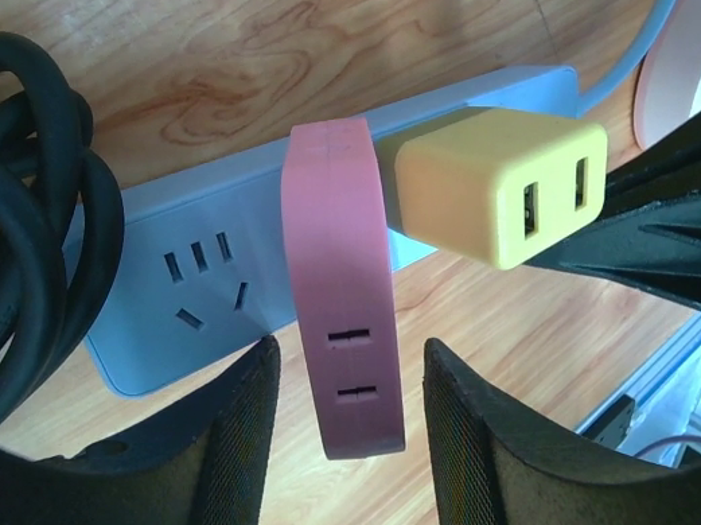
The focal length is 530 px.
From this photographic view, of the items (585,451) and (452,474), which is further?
(452,474)

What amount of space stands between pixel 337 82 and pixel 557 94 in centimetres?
7.5

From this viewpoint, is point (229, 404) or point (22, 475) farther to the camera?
point (229, 404)

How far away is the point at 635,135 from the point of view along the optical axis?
10.90 inches

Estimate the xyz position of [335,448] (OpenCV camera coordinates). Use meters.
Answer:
(-0.003, 0.041, 0.113)

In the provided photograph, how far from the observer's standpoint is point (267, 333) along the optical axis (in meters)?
0.14

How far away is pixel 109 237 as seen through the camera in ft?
0.33

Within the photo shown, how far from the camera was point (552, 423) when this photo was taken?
82 millimetres

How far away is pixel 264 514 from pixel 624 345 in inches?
12.85

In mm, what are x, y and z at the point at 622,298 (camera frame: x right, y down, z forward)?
(194, 25, 371)

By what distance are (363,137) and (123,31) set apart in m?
0.06

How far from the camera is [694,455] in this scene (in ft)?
2.16

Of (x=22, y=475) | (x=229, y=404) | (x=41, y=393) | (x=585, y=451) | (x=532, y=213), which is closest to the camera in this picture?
(x=22, y=475)

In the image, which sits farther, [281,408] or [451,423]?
[281,408]

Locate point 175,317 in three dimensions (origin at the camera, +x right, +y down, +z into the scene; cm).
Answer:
(-4.2, 1.3, 12.6)

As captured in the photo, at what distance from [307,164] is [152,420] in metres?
0.05

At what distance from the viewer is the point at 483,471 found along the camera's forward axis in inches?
2.99

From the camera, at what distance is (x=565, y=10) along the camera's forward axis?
0.663 ft

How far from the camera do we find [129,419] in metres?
0.16

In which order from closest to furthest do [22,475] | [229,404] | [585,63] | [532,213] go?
[22,475] < [229,404] < [532,213] < [585,63]

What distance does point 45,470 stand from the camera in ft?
0.13

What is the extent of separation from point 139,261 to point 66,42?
0.161ft
